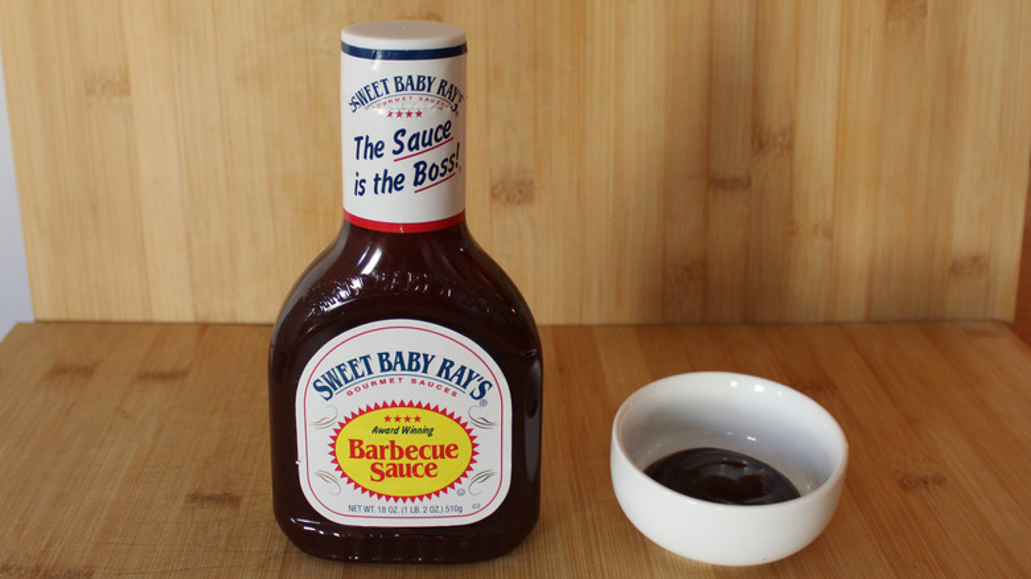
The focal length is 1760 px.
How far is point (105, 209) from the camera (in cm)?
83.5
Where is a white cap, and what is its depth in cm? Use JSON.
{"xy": [403, 36], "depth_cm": 59.0}
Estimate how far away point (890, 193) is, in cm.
83.5
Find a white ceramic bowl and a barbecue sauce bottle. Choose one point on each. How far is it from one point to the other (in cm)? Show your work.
White ceramic bowl: at (740, 431), depth: about 69.5 cm
Barbecue sauce bottle: at (403, 335), depth: about 62.0 cm
Gap across the image: about 13.4 cm
Depth gap = 69.5 - 62.0 = 7.5 cm
Distance = sqrt(gap across the image^2 + depth gap^2) = sqrt(13.4^2 + 7.5^2) = 15.4 cm
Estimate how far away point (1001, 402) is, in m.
0.78
